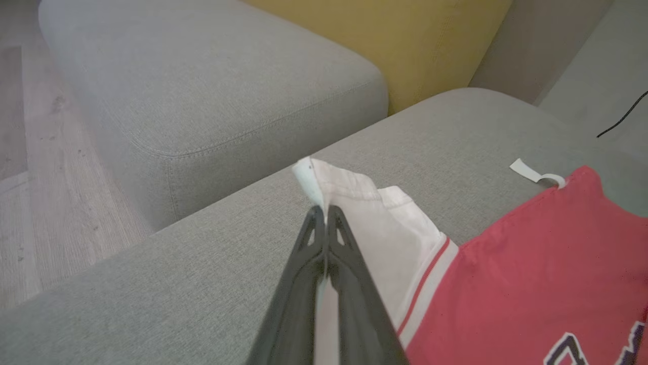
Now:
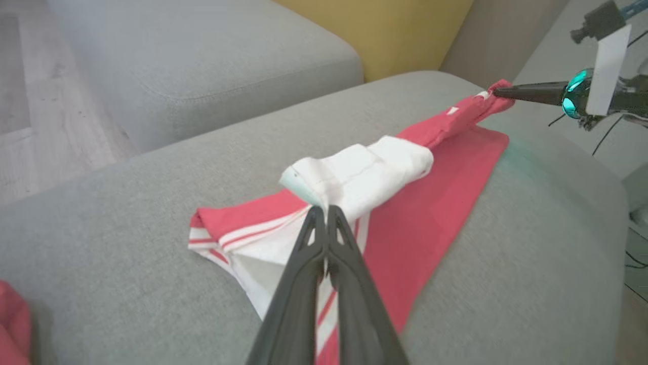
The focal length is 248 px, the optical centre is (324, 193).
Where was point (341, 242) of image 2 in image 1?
on the gripper
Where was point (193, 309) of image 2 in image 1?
out of view
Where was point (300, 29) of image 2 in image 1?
[315, 49]
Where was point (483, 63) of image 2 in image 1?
[523, 72]
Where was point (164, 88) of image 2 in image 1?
[157, 142]
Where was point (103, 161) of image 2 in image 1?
[103, 208]
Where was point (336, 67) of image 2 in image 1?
[359, 92]
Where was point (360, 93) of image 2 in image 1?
[400, 131]
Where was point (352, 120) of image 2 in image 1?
[402, 181]
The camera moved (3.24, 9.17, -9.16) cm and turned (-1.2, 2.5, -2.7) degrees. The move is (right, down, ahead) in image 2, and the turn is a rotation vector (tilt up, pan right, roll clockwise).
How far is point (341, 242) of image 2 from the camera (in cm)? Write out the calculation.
Same point in image 1: it moves with the camera, so can't triangulate
Depth by eye ≈ 8.6 cm
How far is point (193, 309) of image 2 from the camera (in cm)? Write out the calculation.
Same point in image 1: out of view, so can't triangulate
Depth by eye ≈ 17.0 cm
